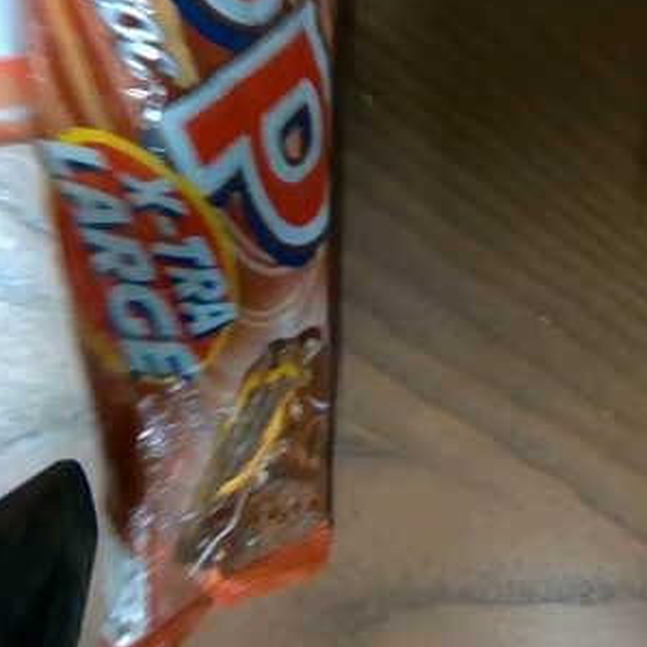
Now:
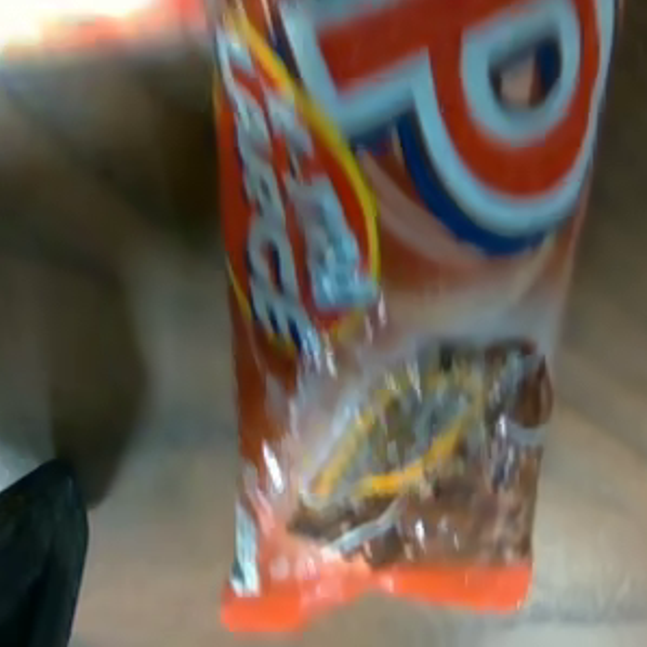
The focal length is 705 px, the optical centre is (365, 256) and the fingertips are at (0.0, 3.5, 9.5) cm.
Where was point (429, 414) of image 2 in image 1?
[268, 404]
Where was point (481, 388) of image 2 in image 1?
[296, 371]
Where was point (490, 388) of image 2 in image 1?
[301, 370]
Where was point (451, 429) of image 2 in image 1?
[277, 414]
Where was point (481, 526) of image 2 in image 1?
[299, 498]
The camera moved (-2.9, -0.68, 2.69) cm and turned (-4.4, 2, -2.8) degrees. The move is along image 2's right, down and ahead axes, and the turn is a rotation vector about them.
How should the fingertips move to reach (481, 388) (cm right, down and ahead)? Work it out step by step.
Match in image 1: (296, 371)
Lens distortion: small
Without the rotation = (296, 371) rotated by (4.4, -2, 2.8) degrees = (268, 312)
Shift in x = 268 − 481 = -213 px
Pixels from centre = 268 − 365 = -97 px
Depth = (focal length × move right − pixels from centre × move ahead) / shift = (705 × (-2.9) − (-97) × 2.69) / (-213) = (-2044.5 − (-260.93)) / (-213) = -1783.57 / (-213) = 8.4 cm
Right of the camera = (x − centre x) × depth / focal length = (481 − 365) × 8.4 / 705 = 1.4 cm
Down from the camera = (y − centre y) × depth / focal length = (388 − 256) × 8.4 / 705 = 1.6 cm
Offset = (right, down, depth) − fingertips = (1.4, 1.6, 8.4) − (0.0, 3.5, 9.5) = (1.4, -1.9, -1.1) cm
Would closing now pinch that exact spot? no
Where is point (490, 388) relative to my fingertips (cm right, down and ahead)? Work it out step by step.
Match in image 1: (301, 370)
Lens distortion: small
Without the rotation = (301, 370) rotated by (4.4, -2, 2.8) degrees = (273, 312)
Shift in x = 273 − 490 = -217 px
Pixels from centre = 273 − 365 = -92 px
Depth = (focal length × move right − pixels from centre × move ahead) / shift = (705 × (-2.9) − (-92) × 2.69) / (-217) = (-2044.5 − (-247.48)) / (-217) = -1797.02 / (-217) = 8.3 cm
Right of the camera = (x − centre x) × depth / focal length = (490 − 365) × 8.3 / 705 = 1.5 cm
Down from the camera = (y − centre y) × depth / focal length = (388 − 256) × 8.3 / 705 = 1.6 cm
Offset = (right, down, depth) − fingertips = (1.5, 1.6, 8.3) − (0.0, 3.5, 9.5) = (1.5, -1.9, -1.2) cm
Would closing now pinch that exact spot? no
